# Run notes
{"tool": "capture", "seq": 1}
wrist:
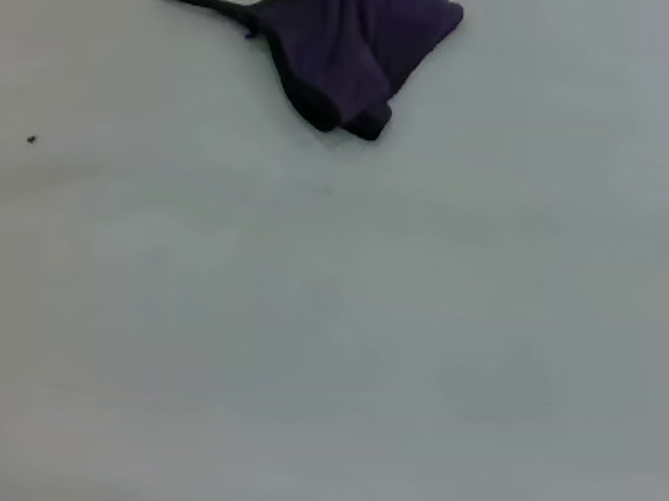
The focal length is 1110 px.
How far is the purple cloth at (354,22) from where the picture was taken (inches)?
23.1 inches
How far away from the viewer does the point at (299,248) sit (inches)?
21.0 inches
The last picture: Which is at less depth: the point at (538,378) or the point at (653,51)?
the point at (538,378)
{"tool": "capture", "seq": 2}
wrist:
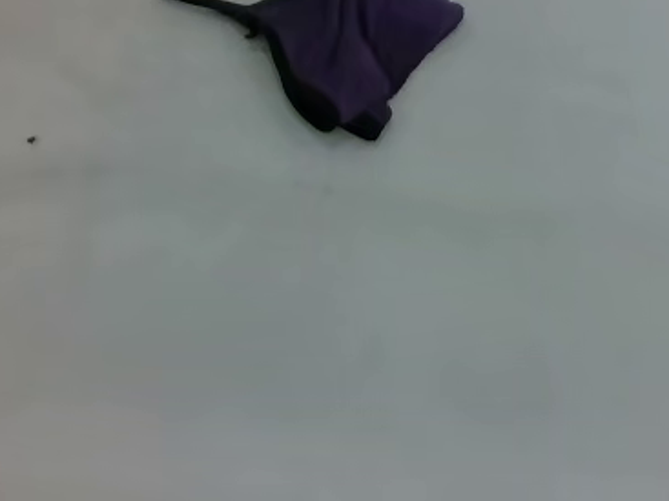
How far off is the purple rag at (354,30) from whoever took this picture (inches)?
23.0 inches
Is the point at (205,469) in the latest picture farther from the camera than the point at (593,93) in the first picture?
nope
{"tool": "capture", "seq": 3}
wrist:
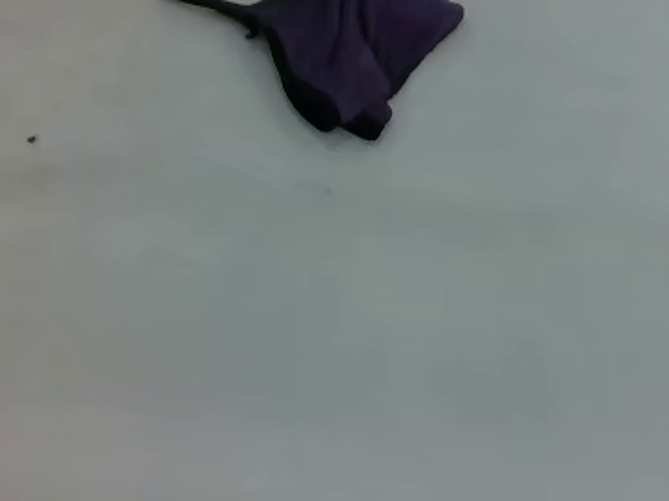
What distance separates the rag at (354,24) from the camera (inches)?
23.1 inches
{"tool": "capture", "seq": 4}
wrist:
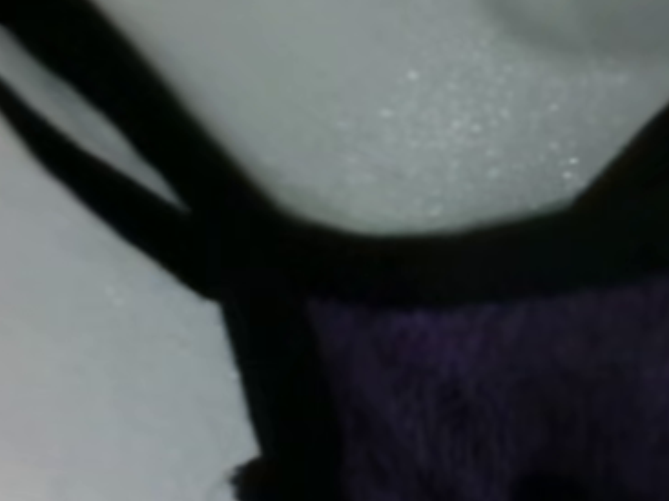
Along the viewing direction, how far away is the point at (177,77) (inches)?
5.2 inches
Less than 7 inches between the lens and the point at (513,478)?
yep
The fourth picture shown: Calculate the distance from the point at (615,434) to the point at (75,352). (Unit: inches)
2.6 inches
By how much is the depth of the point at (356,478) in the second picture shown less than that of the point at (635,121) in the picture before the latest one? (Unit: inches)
3.8 inches
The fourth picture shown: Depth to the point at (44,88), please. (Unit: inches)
5.3 inches
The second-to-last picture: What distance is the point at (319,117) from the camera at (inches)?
22.2 inches
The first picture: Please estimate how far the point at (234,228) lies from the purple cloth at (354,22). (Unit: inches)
5.3 inches
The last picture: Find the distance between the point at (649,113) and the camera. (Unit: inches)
5.0 inches
